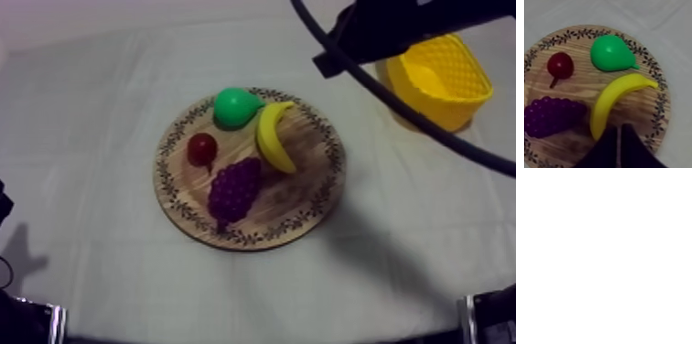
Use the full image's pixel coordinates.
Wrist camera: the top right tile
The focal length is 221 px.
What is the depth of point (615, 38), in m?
0.36
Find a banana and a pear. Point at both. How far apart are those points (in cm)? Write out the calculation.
Banana: pixel (615, 97), depth ≈ 36.1 cm
Pear: pixel (611, 54), depth ≈ 36.2 cm
Gap across the image ≈ 7.3 cm
Depth gap = 36.2 - 36.1 = 0.1 cm
Total distance = √(gap across the image² + depth gap²) = √(7.3² + 0.1²) = 7.3 cm
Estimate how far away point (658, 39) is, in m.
0.44
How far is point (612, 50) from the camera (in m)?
0.36
